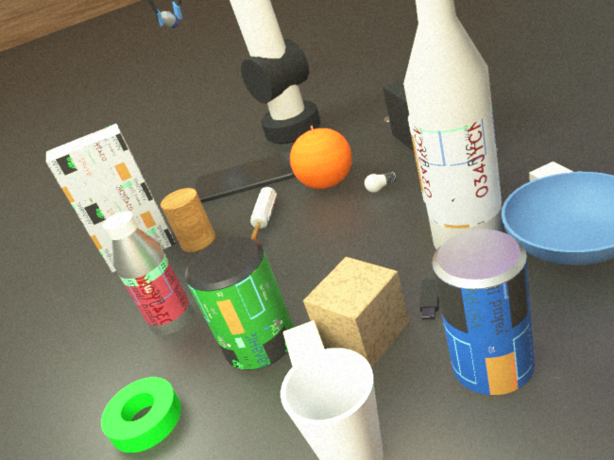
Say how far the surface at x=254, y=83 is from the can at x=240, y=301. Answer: ~51.2cm
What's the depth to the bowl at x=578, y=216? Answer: ~59.6cm
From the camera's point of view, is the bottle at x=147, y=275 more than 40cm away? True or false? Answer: true
